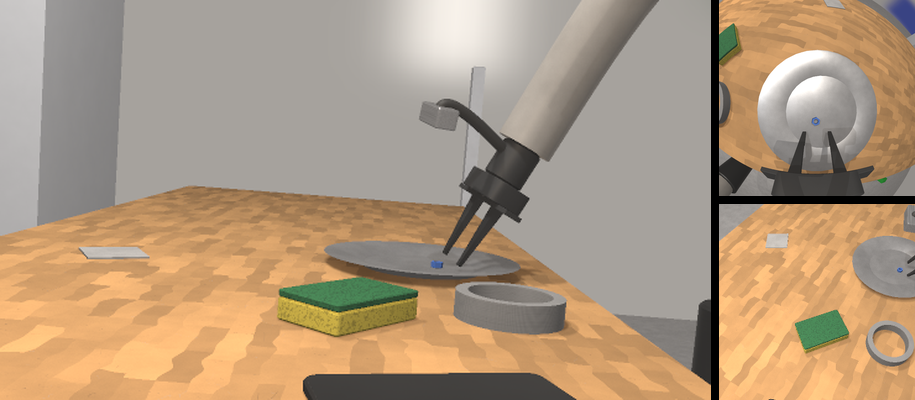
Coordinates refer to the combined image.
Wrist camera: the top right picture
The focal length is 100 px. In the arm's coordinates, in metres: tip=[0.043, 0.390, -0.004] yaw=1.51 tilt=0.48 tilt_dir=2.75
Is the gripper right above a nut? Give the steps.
Nut: at (817, 122)
Going straight down, the gripper lands at: (816, 130)
Gap right in the picture ≈ 0.002 m
Gap up in the picture ≈ 0.016 m
Picture right, in the arm's axes = (cos(yaw), sin(yaw)) = (cos(1.51), sin(1.51)) = (0.061, 0.998)
Picture up, in the arm's axes = (-sin(yaw), cos(yaw)) = (-0.998, 0.061)
Move = gap right * picture right + gap up * picture up = 0.002 * (0.061, 0.998) + 0.016 * (-0.998, 0.061) = (-0.016, 0.003) m
Target = tip + move = (0.043, 0.390) + (-0.016, 0.003) = (0.027, 0.393) m
Length of the move = sqrt((-0.016)^2 + 0.003^2) = 0.016 m
Lined up (within 0.02 m)? 0.016 < 0.02, so yes
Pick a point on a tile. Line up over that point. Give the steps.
Tile: at (834, 3)
Going straight down, the gripper lands at: (816, 130)
Gap right in the picture ≈ 0.067 m
Gap up in the picture ≈ 0.383 m
Picture right, in the arm's axes = (cos(yaw), sin(yaw)) = (cos(1.51), sin(1.51)) = (0.061, 0.998)
Picture up, in the arm's axes = (-sin(yaw), cos(yaw)) = (-0.998, 0.061)
Move = gap right * picture right + gap up * picture up = 0.067 * (0.061, 0.998) + 0.383 * (-0.998, 0.061) = (-0.378, 0.090) m
Target = tip + move = (0.043, 0.390) + (-0.378, 0.090) = (-0.335, 0.480) m
Length of the move = sqrt((-0.378)^2 + 0.090^2) = 0.389 m
Lined up already (within 0.02 m)? 0.389 >= 0.02, so no
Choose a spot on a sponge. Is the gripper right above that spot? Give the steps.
Sponge: at (729, 44)
Going straight down, the gripper lands at: (816, 130)
Gap right in the picture ≈ -0.200 m
Gap up in the picture ≈ 0.177 m
Picture right, in the arm's axes = (cos(yaw), sin(yaw)) = (cos(1.51), sin(1.51)) = (0.061, 0.998)
Picture up, in the arm's axes = (-sin(yaw), cos(yaw)) = (-0.998, 0.061)
Move = gap right * picture right + gap up * picture up = -0.200 * (0.061, 0.998) + 0.177 * (-0.998, 0.061) = (-0.189, -0.189) m
Target = tip + move = (0.043, 0.390) + (-0.189, -0.189) = (-0.146, 0.201) m
Length of the move = sqrt((-0.189)^2 + (-0.189)^2) = 0.267 m
Lined up (within 0.02 m)? 0.267 >= 0.02, so no
